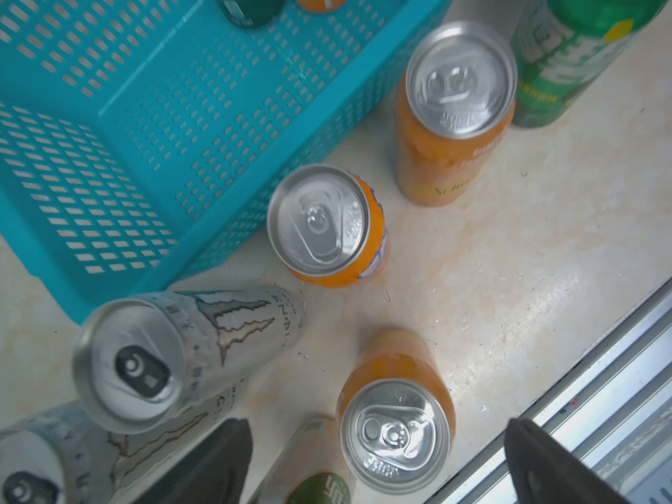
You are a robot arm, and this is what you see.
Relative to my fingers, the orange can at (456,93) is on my right.
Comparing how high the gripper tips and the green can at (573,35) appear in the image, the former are lower.
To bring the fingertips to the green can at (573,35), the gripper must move 11 cm right, 12 cm up and 12 cm forward.
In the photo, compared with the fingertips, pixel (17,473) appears lower.
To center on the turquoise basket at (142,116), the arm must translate left.
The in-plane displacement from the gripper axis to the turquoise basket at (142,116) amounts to 22 cm left and 9 cm up.
